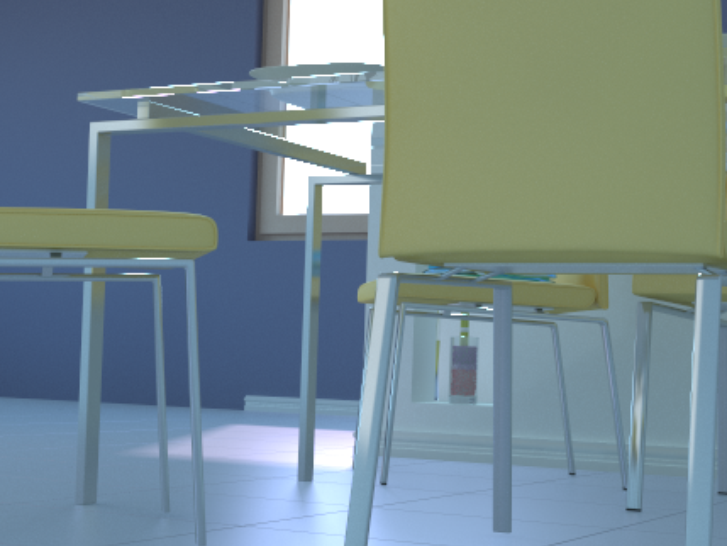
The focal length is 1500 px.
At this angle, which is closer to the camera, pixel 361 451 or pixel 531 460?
pixel 361 451

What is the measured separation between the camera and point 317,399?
241 inches

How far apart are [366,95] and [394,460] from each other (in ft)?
4.91

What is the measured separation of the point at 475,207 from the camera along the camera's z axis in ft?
5.01

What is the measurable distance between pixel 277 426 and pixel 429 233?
340cm

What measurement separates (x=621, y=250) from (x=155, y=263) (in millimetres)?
535

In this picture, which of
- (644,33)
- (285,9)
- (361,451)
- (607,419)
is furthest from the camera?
(285,9)

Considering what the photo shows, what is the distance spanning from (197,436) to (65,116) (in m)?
5.37

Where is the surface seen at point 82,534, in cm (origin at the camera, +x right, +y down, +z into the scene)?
(-34, 31, 179)

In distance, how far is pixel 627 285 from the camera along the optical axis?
3.26 metres

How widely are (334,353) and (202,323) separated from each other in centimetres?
66

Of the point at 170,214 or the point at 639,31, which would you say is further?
the point at 170,214

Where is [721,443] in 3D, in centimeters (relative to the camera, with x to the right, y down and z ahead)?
(64, 31, 271)

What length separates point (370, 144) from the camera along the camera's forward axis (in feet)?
8.19

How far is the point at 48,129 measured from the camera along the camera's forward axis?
690cm

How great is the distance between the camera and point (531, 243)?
1496 millimetres

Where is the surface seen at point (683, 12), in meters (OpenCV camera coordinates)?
(0.30, -0.25, 1.44)

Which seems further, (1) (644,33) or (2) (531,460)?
(2) (531,460)

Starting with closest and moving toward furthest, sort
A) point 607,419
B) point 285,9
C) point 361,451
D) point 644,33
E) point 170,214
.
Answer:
point 644,33 → point 361,451 → point 170,214 → point 607,419 → point 285,9

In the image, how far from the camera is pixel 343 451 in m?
3.63

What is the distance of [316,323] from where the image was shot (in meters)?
2.74

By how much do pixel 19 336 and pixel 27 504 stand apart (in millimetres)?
4894

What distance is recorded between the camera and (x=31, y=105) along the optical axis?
6951mm
